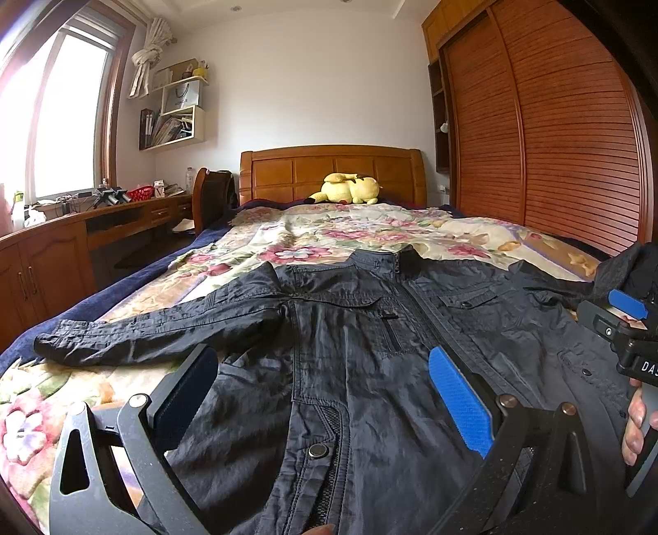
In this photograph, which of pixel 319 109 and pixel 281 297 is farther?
pixel 319 109

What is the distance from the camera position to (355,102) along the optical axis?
5.457 feet

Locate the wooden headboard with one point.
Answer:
[329,169]

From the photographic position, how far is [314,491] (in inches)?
4.52

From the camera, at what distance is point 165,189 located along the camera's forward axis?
160.7 cm

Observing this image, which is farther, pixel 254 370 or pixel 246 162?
pixel 246 162

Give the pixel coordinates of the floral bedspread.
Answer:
(329, 235)

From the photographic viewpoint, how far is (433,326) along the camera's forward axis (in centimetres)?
31.0

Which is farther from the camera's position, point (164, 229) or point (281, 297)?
point (164, 229)

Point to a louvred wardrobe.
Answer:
[555, 136]

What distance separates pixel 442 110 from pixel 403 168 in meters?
0.620

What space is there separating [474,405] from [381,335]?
9.30 inches

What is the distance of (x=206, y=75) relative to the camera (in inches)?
57.17

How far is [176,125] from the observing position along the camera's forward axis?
148.4 cm

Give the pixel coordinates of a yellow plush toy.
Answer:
(350, 189)

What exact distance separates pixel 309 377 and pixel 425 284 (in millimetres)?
300

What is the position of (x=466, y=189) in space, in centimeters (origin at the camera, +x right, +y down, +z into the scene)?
(89.5, -54.2, 136.9)

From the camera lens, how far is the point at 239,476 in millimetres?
122

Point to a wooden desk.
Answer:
[62, 247]

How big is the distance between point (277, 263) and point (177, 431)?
0.563 m

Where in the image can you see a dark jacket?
(370, 342)

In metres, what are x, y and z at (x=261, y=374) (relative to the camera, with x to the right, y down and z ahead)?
(-0.063, 0.100, 0.237)

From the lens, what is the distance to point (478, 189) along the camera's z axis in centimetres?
123.9
